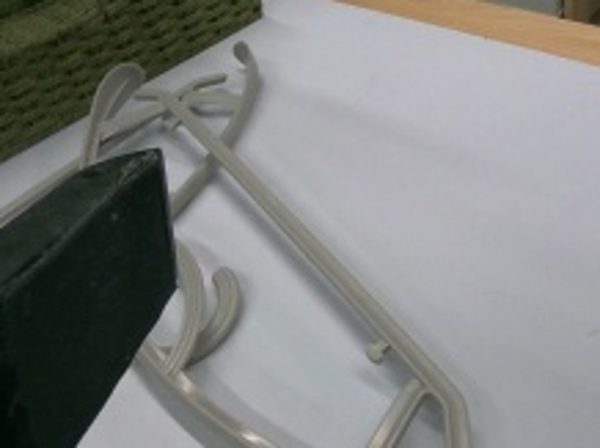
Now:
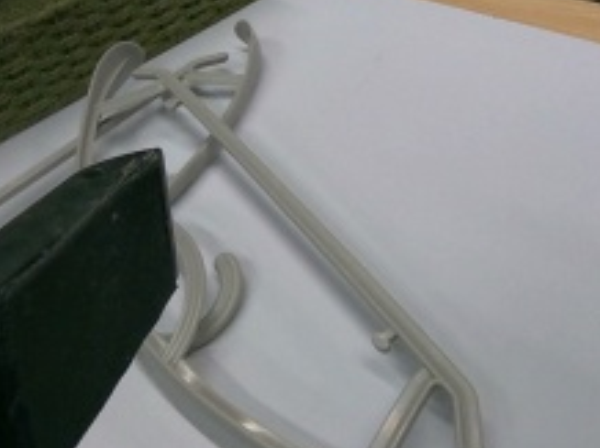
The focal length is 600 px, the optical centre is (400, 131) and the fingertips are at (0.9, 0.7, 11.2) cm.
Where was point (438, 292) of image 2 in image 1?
[430, 305]
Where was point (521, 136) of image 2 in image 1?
[511, 154]
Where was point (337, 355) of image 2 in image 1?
[331, 367]
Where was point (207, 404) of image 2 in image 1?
[206, 414]
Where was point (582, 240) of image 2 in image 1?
[570, 254]
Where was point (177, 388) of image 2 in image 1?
[176, 400]
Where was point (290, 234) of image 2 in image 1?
[286, 250]
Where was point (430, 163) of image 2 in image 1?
[423, 180]
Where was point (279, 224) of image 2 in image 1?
[275, 239]
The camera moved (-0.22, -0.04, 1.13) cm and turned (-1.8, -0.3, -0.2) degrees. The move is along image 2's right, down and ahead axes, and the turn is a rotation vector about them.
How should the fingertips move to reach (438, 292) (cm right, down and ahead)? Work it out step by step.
Same point in image 1: (430, 305)
Lens distortion: small
With the camera's turn undone = (430, 305) rotated by (1.8, 0.3, 0.2) degrees = (432, 285)
Shift in y = 285 - 292 = -7 px, too small to triangulate
Depth by eye: about 29.0 cm
Right of the camera = (x - centre x) * depth / focal length = (438 - 400) * 29.0 / 600 = 1.8 cm
Down from the camera = (y - centre y) * depth / focal length = (292 - 131) * 29.0 / 600 = 7.8 cm
From the fingertips = (right, down, depth) - fingertips = (1.8, 7.8, 29.0) - (0.9, 0.7, 11.2) = (0.9, 7.1, 17.8) cm
Between the fingers? no
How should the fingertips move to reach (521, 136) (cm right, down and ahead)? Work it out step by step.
Same point in image 1: (511, 154)
Lens distortion: small
With the camera's turn undone = (511, 154) rotated by (1.8, 0.3, 0.2) degrees = (514, 136)
Shift in x = 514 - 521 = -7 px, too small to triangulate
Depth by eye: about 37.4 cm
Right of the camera = (x - centre x) * depth / focal length = (521 - 400) * 37.4 / 600 = 7.5 cm
Down from the camera = (y - centre y) * depth / focal length = (136 - 131) * 37.4 / 600 = 0.3 cm
From the fingertips = (right, down, depth) - fingertips = (7.5, 0.3, 37.4) - (0.9, 0.7, 11.2) = (6.6, -0.4, 26.2) cm
Between the fingers? no
